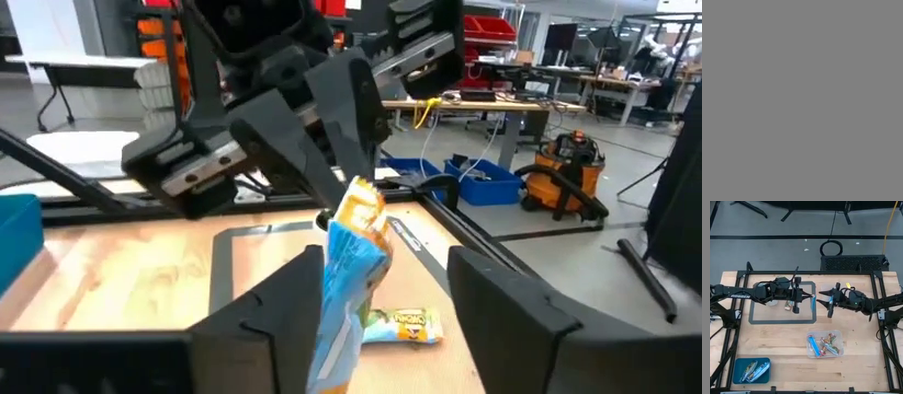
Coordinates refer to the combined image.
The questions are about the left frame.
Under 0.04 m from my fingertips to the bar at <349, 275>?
yep
